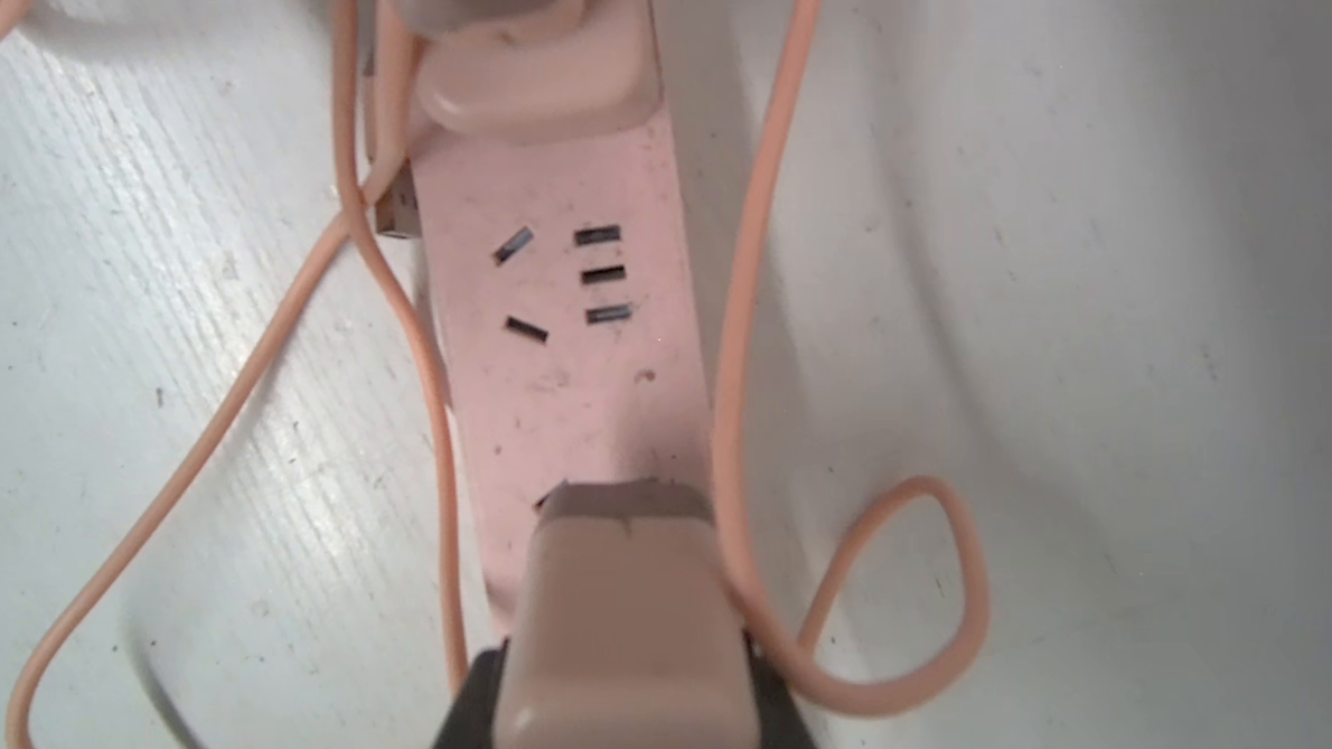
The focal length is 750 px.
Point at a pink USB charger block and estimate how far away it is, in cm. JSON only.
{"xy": [624, 571], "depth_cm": 8.9}
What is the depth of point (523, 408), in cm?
13.2
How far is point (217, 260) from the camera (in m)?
0.156
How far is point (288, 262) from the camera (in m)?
0.156
